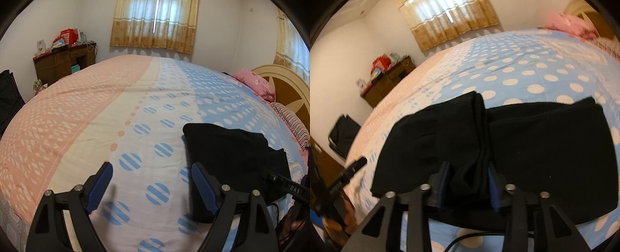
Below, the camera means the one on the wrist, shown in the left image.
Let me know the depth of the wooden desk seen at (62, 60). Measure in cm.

Approximately 102.7 centimeters.

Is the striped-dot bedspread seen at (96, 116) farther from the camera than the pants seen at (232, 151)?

Yes.

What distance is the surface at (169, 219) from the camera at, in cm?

It's about 11.2 centimeters away.

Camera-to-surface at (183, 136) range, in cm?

Its depth is about 22.0 centimeters.

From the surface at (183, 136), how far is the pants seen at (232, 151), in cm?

Straight line: 10.0 centimeters.

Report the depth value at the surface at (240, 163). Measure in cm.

The surface at (240, 163) sits about 16.2 centimeters away.

